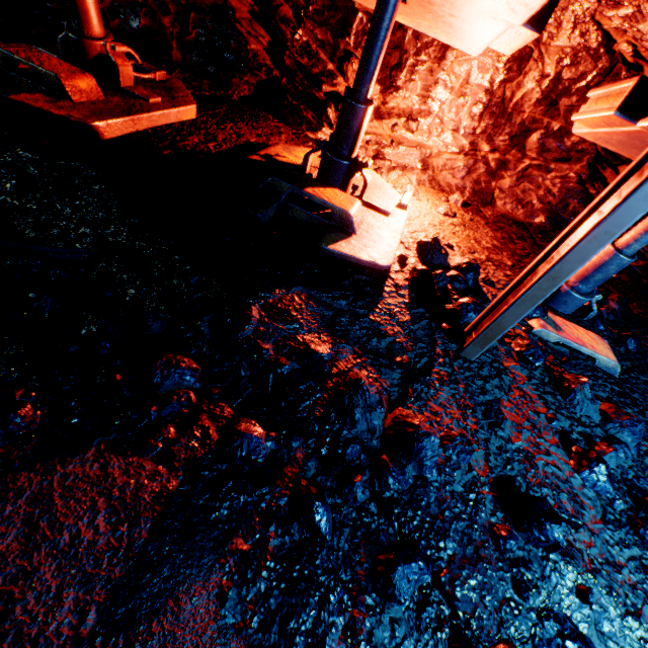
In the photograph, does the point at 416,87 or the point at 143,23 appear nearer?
the point at 416,87

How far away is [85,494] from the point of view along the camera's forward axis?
1244 millimetres

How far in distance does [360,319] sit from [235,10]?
503cm

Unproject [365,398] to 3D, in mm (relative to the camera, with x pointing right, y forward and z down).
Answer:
(224, 1770, 406)

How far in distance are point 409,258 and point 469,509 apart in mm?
2050

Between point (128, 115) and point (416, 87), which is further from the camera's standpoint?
point (416, 87)

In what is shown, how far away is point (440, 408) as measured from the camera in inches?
79.0

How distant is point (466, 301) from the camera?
2.59 metres

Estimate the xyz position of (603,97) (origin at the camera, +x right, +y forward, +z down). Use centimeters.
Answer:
(197, 228, -159)

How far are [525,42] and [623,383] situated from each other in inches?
109

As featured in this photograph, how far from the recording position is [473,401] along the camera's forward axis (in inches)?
82.7

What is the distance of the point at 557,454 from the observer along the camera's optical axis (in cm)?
203

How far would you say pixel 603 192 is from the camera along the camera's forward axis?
159 cm

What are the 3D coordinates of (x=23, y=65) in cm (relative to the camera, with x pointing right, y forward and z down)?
(-276, 298, -238)

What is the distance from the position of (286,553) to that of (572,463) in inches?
71.8

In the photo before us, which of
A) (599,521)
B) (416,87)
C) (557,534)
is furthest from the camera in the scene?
(416,87)

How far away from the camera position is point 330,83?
4.49 meters

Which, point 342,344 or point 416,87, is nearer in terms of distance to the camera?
point 342,344

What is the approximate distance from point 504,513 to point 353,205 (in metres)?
2.42

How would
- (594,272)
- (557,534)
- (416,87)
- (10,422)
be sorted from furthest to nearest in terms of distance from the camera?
(416,87), (594,272), (557,534), (10,422)

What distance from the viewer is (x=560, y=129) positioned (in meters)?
4.11

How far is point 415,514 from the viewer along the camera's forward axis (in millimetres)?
1559

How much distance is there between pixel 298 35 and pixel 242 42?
2.98 ft
